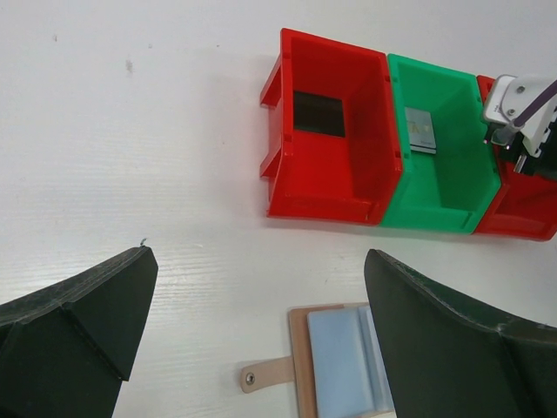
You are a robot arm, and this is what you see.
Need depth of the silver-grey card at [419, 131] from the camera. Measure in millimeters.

474

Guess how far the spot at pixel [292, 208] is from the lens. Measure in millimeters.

355

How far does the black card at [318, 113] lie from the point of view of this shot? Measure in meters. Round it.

0.44

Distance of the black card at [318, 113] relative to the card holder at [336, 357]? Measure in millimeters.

264

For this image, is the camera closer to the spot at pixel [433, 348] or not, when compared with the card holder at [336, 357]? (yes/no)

Yes

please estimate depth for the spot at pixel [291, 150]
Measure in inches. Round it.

13

